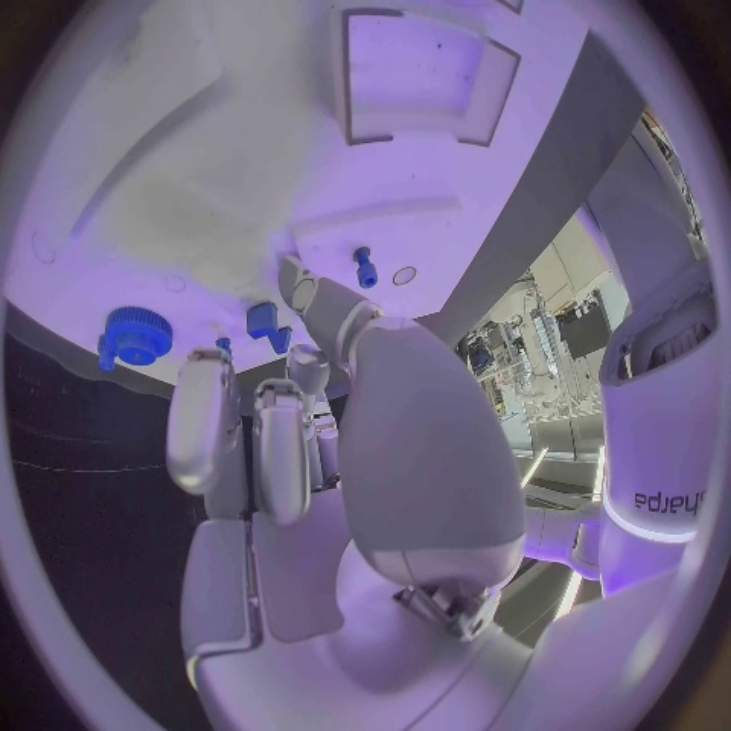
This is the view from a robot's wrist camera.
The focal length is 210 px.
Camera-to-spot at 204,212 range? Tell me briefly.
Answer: Somewhere near 7.4 centimeters.
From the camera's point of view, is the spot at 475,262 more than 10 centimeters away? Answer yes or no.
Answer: Yes
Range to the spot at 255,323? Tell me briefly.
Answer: 13.8 centimeters, roughly.
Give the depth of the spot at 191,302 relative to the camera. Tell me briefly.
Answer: The depth is 11.7 centimeters.
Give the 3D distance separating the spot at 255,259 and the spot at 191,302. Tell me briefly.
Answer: They're about 6.1 centimeters apart.
